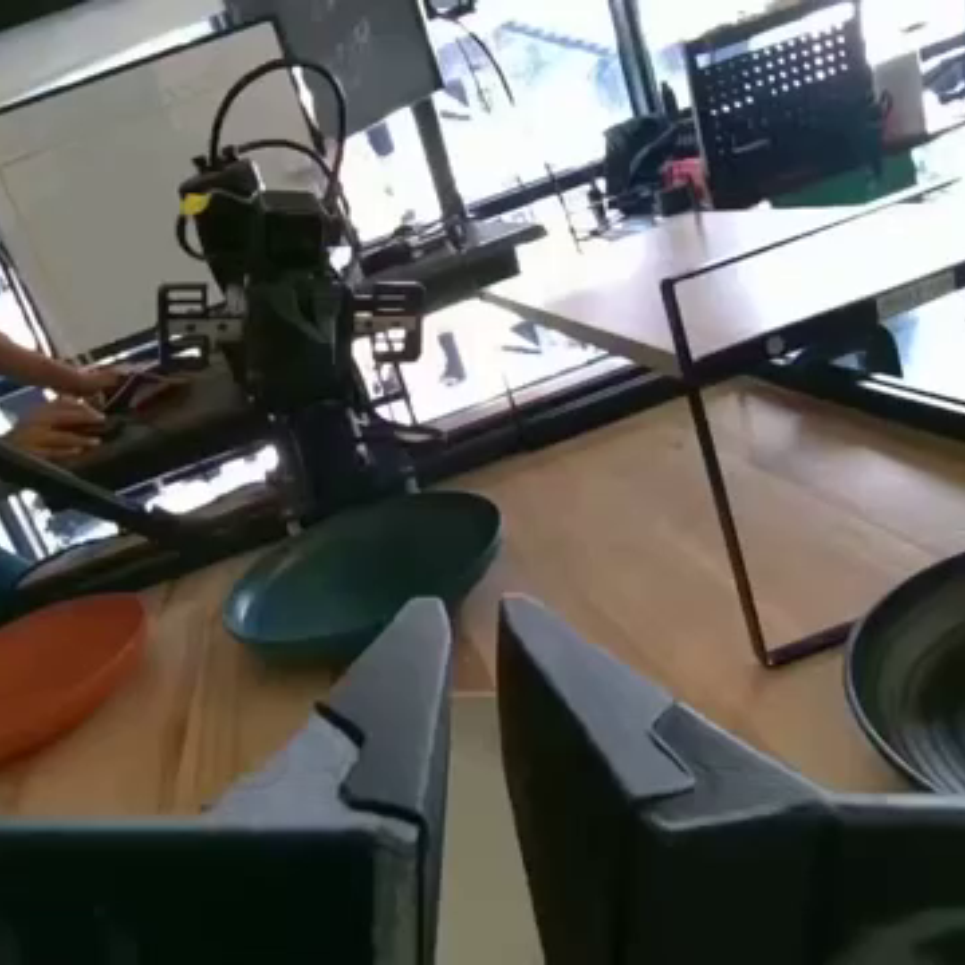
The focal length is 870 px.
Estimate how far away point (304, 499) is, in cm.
74.0
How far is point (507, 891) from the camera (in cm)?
31.8
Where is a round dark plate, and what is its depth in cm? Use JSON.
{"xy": [400, 550], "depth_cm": 63.7}
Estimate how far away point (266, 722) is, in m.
0.485
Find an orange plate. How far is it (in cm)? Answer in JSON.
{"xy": [17, 687], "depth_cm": 64.0}
